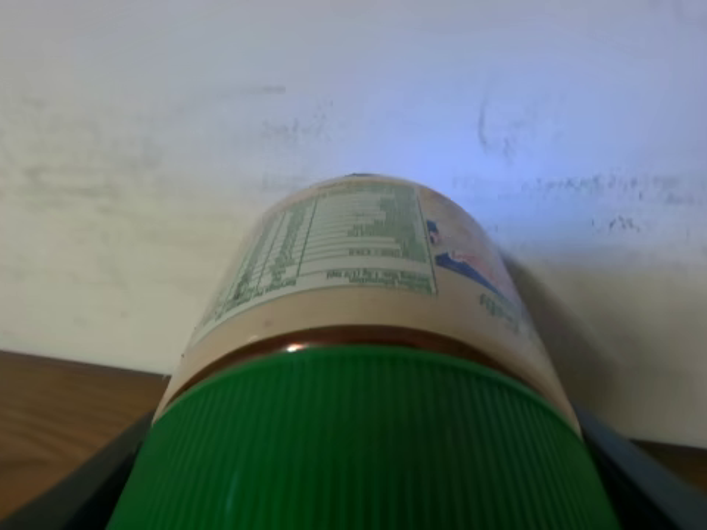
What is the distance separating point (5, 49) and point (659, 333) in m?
0.276

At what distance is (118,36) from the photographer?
16.5 cm

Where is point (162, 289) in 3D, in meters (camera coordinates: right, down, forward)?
(-0.102, 0.013, 0.254)

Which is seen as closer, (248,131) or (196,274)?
(248,131)

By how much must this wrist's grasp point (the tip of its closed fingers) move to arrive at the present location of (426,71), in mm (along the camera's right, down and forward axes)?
(23, -93, 49)

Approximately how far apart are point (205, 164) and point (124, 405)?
19.3 centimetres

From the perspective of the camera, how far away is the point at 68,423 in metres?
0.302

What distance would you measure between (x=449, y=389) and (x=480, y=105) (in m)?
0.112

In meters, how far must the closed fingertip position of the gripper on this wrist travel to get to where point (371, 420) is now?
0.044

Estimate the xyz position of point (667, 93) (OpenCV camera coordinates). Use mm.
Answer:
(87, -47, 130)

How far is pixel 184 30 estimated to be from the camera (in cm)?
15.7

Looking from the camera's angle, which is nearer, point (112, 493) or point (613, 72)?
point (112, 493)

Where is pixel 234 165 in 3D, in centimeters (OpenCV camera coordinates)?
(-4.6, -3.9, 18.7)

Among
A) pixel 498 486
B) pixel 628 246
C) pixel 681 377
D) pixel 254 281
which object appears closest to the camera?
pixel 498 486

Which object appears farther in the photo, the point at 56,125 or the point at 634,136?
the point at 56,125

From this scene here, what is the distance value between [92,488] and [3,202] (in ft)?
0.794

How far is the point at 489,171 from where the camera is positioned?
0.524ft

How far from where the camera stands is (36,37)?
175mm

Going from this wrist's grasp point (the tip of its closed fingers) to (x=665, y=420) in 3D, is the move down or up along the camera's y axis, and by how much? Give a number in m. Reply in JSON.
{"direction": "down", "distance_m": 0.037}

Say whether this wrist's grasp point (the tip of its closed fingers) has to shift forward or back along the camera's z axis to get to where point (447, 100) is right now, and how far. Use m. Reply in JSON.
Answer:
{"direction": "forward", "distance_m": 0.053}

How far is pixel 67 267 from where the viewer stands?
0.265 m

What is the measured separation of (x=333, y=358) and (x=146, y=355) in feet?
0.932

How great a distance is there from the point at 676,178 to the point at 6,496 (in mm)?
359

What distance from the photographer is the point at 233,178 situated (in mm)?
192

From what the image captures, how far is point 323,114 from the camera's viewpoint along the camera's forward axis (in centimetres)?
16.2

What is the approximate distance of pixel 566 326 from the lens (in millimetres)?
195

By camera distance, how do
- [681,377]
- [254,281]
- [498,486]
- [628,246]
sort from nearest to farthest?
[498,486], [254,281], [628,246], [681,377]
